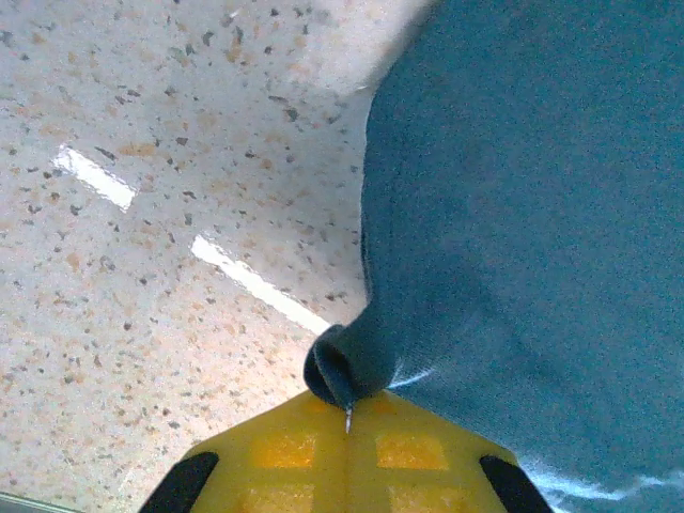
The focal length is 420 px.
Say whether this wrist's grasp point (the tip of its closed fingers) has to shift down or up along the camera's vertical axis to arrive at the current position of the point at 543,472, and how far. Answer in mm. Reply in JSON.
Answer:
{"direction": "down", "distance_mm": 65}

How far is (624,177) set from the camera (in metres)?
0.135

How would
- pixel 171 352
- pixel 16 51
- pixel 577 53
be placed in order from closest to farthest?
pixel 16 51, pixel 577 53, pixel 171 352

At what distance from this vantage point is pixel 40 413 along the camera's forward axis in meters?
0.135

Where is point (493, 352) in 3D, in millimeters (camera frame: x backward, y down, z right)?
(-150, 35, 55)

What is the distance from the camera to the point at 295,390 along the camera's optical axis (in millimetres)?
152

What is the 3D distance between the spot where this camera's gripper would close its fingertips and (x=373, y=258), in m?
0.047

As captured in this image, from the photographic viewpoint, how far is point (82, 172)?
102 millimetres

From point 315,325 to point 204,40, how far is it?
88 mm

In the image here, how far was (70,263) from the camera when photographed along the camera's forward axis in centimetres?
11.2

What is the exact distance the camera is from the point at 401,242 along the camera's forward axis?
0.124 m

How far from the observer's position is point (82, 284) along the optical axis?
0.116m

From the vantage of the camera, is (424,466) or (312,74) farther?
(312,74)

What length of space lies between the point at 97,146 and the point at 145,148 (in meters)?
0.011

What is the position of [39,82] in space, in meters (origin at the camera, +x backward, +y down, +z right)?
(-0.091, -0.038, -0.067)

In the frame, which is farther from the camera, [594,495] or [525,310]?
[594,495]

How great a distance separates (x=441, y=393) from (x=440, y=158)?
85mm

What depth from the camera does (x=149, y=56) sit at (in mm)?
93

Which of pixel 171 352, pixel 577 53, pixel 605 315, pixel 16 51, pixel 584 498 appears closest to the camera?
pixel 16 51

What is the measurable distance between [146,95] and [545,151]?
110 mm

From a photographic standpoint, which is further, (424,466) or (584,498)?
(584,498)

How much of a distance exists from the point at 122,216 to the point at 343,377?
71mm

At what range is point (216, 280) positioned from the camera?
0.124 meters

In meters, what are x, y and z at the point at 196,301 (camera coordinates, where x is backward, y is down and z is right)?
(-0.126, 0.014, -0.044)

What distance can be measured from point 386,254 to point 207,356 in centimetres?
6.8

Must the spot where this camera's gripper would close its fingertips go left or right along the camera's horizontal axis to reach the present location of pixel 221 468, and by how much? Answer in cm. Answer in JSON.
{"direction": "left", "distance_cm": 1.8}

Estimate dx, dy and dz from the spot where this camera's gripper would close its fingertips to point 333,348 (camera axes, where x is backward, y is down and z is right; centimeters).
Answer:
(-0.3, -1.3, -0.3)
